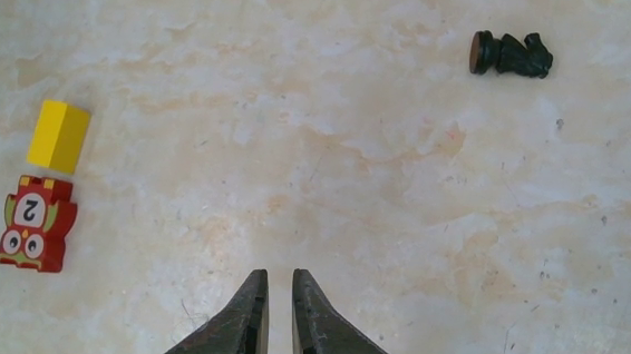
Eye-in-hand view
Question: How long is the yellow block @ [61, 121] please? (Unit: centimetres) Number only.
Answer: 5

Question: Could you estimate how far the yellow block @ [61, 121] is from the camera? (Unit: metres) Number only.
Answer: 0.35

